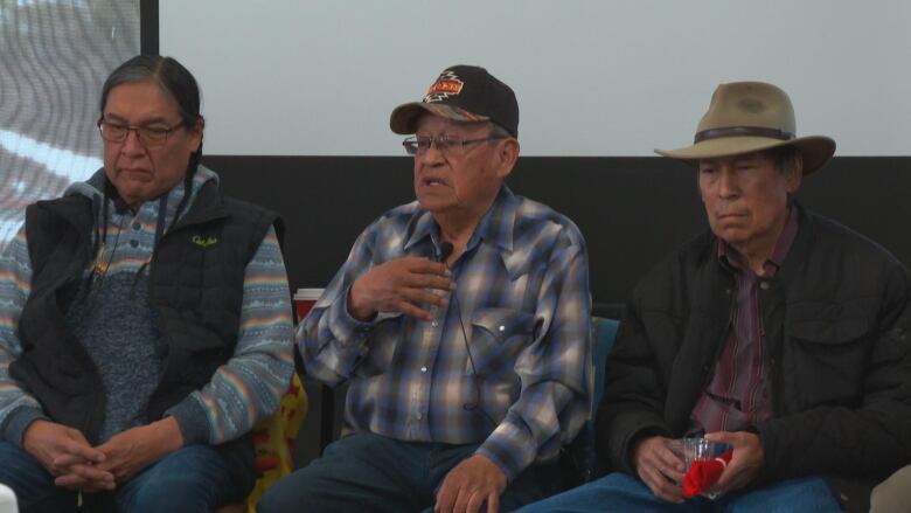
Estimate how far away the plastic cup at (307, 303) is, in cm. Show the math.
Opposite edges: (322, 287), (297, 321)
Actual size ≈ 11.0 cm
Apparent size = √((322 - 297)² + (321 - 287)²) = 42 px
Focal length ≈ 2700 px
Distance from the camera = focal length × actual size / apparent size = 2700 × 11.0 / 42 = 707.1 cm
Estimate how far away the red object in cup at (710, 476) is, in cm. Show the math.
Opposite edges: (727, 449), (696, 497)
Actual size ≈ 10.8 cm
Apparent size = √((727 - 696)² + (497 - 449)²) = 57 px
Distance from the camera = focal length × actual size / apparent size = 2700 × 10.8 / 57 = 511.6 cm
